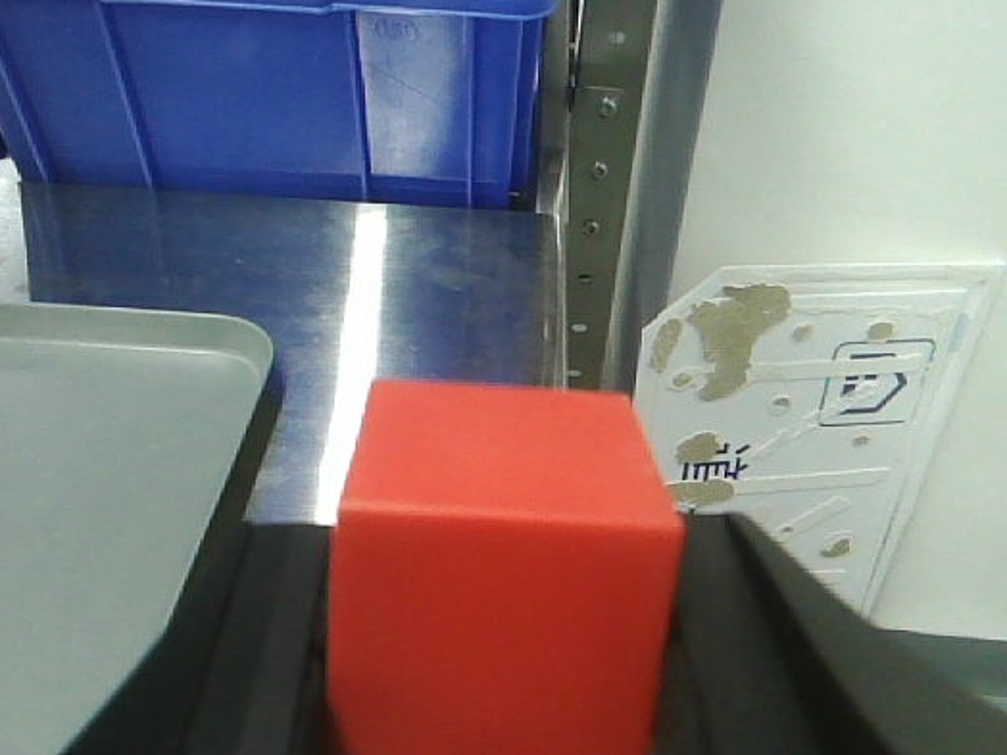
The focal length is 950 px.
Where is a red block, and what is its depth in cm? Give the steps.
Location: (510, 538)
Endpoints: (332, 581), (669, 602)
Size in the image = √((669 − 332)² + (602 − 581)²) = 338 px
Physical size ≈ 3.2 cm
Distance from the camera = focal length × physical size / size in the image = 950 × 3.2 / 338 = 9.0 cm
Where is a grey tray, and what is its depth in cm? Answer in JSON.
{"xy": [56, 442], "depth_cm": 40.5}
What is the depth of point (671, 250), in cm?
84.3
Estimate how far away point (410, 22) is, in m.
0.510
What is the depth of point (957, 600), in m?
1.077
